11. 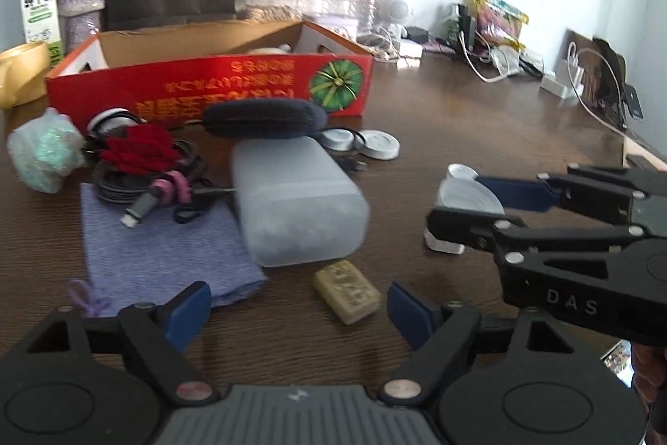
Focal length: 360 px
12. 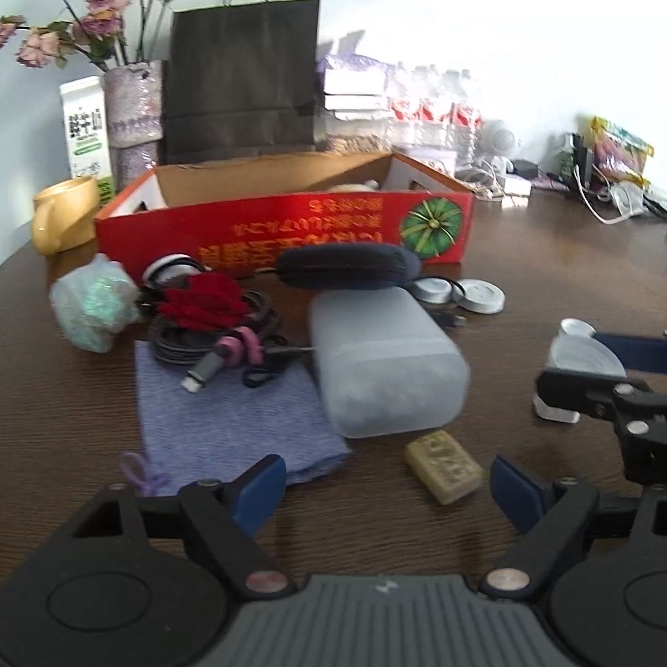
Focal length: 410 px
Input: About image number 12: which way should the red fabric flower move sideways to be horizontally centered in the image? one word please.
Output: right
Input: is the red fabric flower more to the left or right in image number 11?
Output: left
